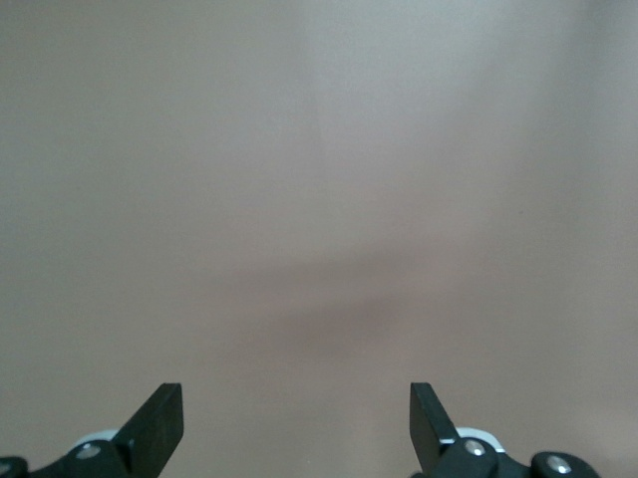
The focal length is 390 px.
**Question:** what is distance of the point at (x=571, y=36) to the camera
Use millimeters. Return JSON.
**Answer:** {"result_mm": 487}

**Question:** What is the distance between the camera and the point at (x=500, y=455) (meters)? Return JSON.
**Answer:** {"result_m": 0.102}

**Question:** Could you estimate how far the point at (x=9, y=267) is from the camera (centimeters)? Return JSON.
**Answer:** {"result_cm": 54.3}

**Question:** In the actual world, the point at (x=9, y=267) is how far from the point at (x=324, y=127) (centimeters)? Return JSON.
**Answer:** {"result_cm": 48.5}

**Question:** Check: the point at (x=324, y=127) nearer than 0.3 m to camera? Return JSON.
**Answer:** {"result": false}

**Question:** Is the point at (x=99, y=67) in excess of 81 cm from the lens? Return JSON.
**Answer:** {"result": false}

